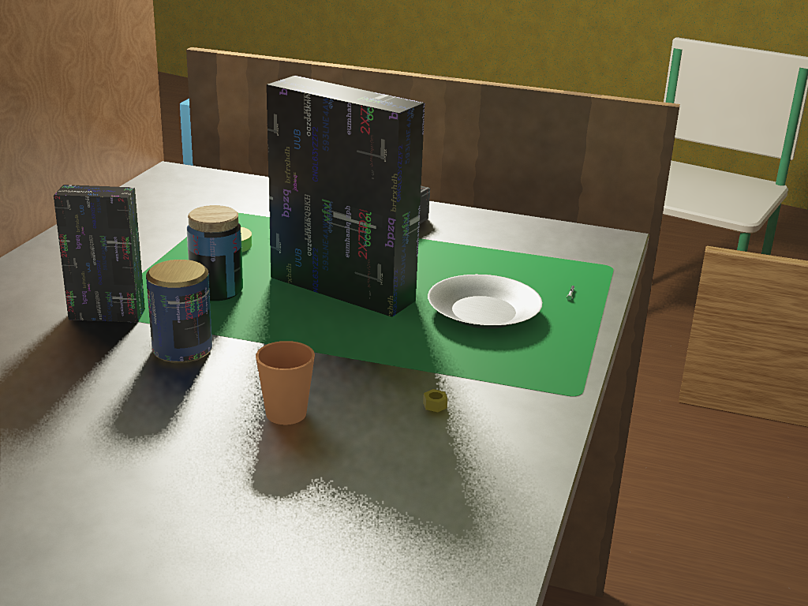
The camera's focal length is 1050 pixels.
Operator: Pick the farther one: the cup located at (285, 383) or the spot at pixel (204, 197).
Robot: spot at pixel (204, 197)
Operator: How far away does the box located at (100, 252) sit from the point where this was shot (feet)?
Robot: 4.4
Operator: Which one is more distant from the lens: the spot at pixel (447, 197) or the can located at (179, 311)?
Robot: spot at pixel (447, 197)
Operator: Give me the depth of the spot at pixel (371, 278). Report lengths in feet.
Robot: 4.6
Operator: How far back from the lens is the spot at pixel (88, 237) (feet)?
Robot: 4.3
Operator: I need to know: is the spot at pixel (638, 8) over 20 feet from the camera? (yes/no)
Robot: No.
Operator: How much distance lies between the spot at pixel (88, 237) and the can located at (179, 311), point to point (feet)?
Robot: 0.6
